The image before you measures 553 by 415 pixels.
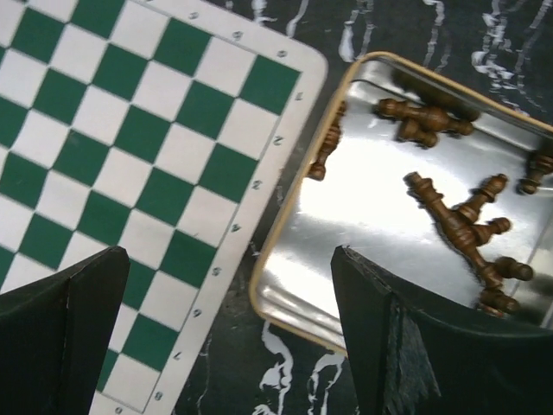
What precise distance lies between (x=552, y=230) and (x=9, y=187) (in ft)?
1.350

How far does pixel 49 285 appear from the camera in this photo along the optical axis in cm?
9.6

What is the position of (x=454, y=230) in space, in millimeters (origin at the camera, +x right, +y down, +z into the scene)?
(125, 16, 274)

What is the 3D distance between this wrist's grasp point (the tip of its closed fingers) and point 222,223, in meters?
0.140

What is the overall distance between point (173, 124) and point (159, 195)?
0.056m

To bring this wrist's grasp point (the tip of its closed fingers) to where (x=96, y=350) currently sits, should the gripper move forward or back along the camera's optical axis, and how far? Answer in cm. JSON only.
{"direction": "back", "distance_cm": 3.4}

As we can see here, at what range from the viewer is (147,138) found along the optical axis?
0.284m

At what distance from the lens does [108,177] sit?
0.284m

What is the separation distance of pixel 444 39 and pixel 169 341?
311 millimetres

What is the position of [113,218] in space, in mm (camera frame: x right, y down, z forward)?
(-128, 8, 284)

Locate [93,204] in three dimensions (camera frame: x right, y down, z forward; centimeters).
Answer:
(-14.4, -0.2, 28.4)

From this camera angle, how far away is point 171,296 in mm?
287

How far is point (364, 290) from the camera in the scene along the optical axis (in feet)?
0.367

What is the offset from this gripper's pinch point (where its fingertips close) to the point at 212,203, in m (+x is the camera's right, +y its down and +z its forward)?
(-0.030, -0.022, 0.138)

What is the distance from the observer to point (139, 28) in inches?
11.15

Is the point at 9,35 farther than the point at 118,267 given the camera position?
Yes

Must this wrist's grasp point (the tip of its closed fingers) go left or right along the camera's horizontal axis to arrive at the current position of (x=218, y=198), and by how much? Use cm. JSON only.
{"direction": "left", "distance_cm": 2.5}

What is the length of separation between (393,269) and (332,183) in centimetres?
7.9

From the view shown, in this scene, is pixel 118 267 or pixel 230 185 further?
pixel 230 185

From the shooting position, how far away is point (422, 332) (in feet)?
0.252

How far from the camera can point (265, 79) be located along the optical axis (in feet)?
0.938

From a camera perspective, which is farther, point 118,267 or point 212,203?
point 212,203

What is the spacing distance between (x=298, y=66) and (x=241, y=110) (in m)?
0.054

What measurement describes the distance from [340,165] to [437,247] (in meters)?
0.095

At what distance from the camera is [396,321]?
0.293 feet
